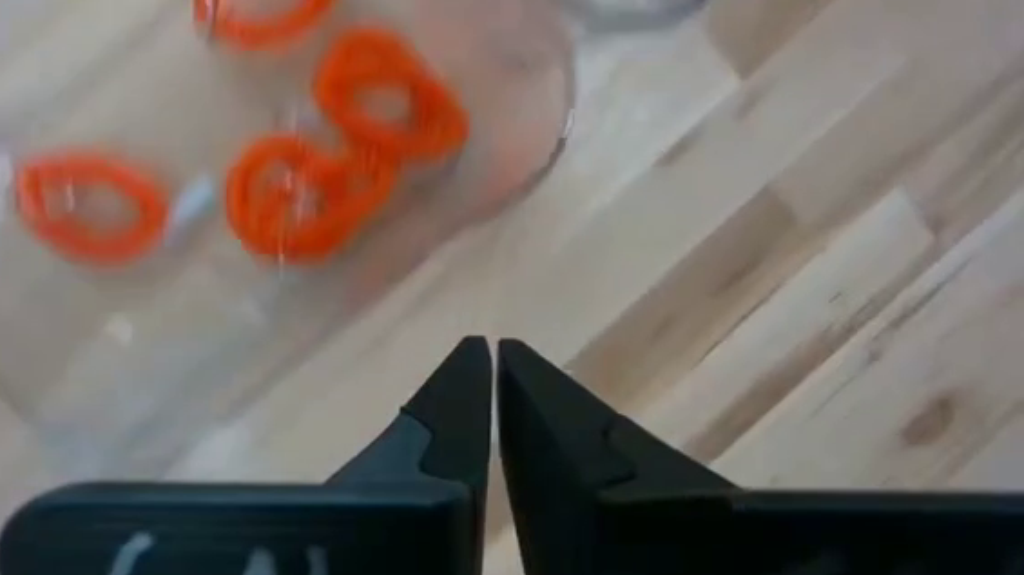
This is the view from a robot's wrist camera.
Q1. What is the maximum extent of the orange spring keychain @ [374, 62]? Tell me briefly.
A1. Maybe 0.063m.

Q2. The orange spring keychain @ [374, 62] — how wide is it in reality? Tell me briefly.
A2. 0.045m or so.

